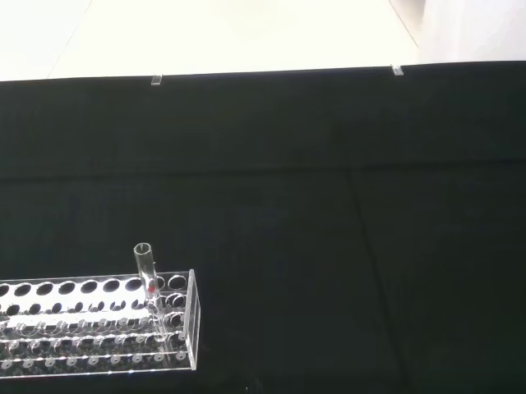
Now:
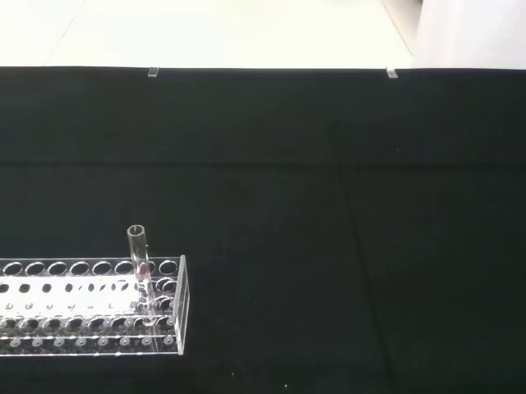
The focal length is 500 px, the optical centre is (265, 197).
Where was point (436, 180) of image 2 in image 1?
[446, 180]
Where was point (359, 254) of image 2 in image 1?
[370, 259]
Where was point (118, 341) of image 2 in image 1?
[131, 358]
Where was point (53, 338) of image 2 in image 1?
[66, 358]
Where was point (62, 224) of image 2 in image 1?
[70, 240]
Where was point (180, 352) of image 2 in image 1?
[193, 367]
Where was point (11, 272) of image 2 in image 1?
[21, 292]
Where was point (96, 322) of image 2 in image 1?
[108, 340]
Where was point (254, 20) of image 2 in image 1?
[255, 20]
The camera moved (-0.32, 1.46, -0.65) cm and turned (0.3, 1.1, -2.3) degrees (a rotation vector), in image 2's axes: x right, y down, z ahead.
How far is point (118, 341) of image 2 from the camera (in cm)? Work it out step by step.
In image 1: (131, 358)
Lens distortion: small
Corrected for the turn = (131, 358) rotated by (-0.3, -1.1, 2.3) degrees = (114, 356)
Disparity in y = 356 - 341 = 15 px
Pixels from centre = 356 - 197 = 159 px
Depth = (focal length × move down - pixels from centre × move ahead) / disparity = (500 × 1.46 - 159 × (-0.65)) / 15 = (730 - (-103.35)) / 15 = 833.35 / 15 = 55.6 cm
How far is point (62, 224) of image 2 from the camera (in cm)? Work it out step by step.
In image 1: (70, 240)
Lens distortion: small
Corrected for the turn = (70, 240) rotated by (-0.3, -1.1, 2.3) degrees = (57, 235)
Disparity in y = 235 - 224 = 11 px
Pixels from centre = 235 - 197 = 38 px
Depth = (focal length × move down - pixels from centre × move ahead) / disparity = (500 × 1.46 - 38 × (-0.65)) / 11 = (730 - (-24.7)) / 11 = 754.7 / 11 = 68.6 cm
